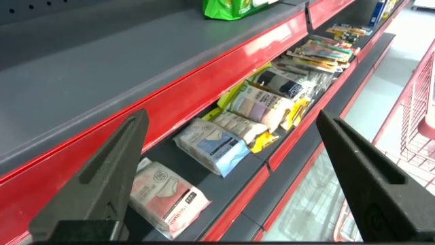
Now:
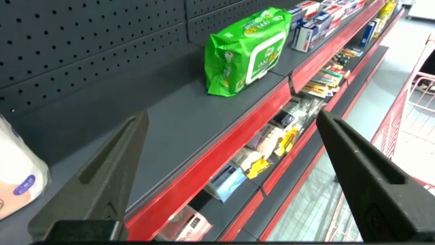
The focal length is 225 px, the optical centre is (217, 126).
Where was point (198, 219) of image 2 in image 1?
[194, 194]
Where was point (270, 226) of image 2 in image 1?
[274, 214]
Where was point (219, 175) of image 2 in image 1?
[219, 146]
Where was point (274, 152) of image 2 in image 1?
[280, 125]
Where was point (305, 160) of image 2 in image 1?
[311, 144]
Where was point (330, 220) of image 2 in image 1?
[340, 206]
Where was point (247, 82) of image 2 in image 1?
[255, 2]
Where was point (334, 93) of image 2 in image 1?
[343, 69]
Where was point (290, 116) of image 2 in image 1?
[298, 86]
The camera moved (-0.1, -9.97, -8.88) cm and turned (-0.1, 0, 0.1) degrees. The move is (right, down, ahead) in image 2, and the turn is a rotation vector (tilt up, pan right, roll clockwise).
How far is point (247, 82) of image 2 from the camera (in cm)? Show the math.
Match in image 1: (255, 2)
Lens distortion: small
With the camera's turn undone = (255, 2) rotated by (0.1, 0, -0.1) degrees = (255, 1)
Shift in y = 1 − 82 = -81 px
Pixels from centre = 1 − 126 = -125 px
Depth = (focal length × move down − pixels from centre × move ahead) ÷ shift = (225 × (-9.97) − (-125) × (-8.88)) ÷ (-81) = (-2243.25 − 1110) ÷ (-81) = -3353.25 ÷ (-81) = 41.4 cm
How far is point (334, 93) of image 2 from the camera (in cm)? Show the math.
Match in image 1: (343, 69)
Lens distortion: small
With the camera's turn undone = (343, 69) rotated by (0.1, 0, -0.1) degrees = (343, 68)
Shift in y = 68 − 93 = -25 px
Pixels from centre = 68 − 126 = -58 px
Depth = (focal length × move down − pixels from centre × move ahead) ÷ shift = (225 × (-9.97) − (-58) × (-8.88)) ÷ (-25) = (-2243.25 − 515.04) ÷ (-25) = -2758.29 ÷ (-25) = 110.3 cm
